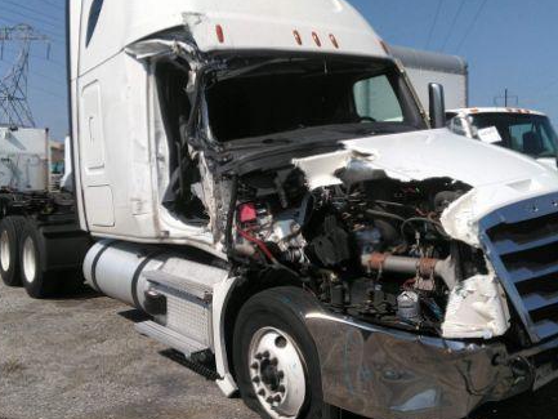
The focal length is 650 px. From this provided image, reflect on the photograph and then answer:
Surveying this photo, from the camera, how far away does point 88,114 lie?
6743mm

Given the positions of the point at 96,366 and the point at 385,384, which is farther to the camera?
the point at 96,366

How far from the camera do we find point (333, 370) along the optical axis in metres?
3.62

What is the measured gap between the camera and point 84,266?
293 inches

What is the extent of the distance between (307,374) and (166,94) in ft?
9.46

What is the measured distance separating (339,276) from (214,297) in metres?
1.08

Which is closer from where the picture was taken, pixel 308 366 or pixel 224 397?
pixel 308 366

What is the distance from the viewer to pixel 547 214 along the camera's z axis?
3.65 metres

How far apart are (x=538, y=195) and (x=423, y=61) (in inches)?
284

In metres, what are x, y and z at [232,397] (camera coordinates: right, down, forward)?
(-0.34, 1.40, 4.87)

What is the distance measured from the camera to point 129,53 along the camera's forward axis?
5718mm

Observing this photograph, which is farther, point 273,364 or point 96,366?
point 96,366

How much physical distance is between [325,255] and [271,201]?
791 mm

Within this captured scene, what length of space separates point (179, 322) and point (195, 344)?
0.38 m

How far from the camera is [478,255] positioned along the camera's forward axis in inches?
135

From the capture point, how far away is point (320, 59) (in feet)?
18.3

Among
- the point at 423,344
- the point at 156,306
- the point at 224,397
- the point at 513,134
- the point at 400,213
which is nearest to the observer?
the point at 423,344

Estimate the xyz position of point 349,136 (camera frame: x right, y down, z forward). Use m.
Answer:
(0.52, -0.54, 4.75)

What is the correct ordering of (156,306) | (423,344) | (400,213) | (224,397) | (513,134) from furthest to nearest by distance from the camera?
(513,134)
(156,306)
(224,397)
(400,213)
(423,344)

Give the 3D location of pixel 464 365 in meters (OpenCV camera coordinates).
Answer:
(0.94, 0.79, 3.26)

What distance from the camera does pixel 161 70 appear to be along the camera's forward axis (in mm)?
5600

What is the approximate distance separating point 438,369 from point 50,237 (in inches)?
251

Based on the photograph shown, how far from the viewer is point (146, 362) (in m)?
5.90
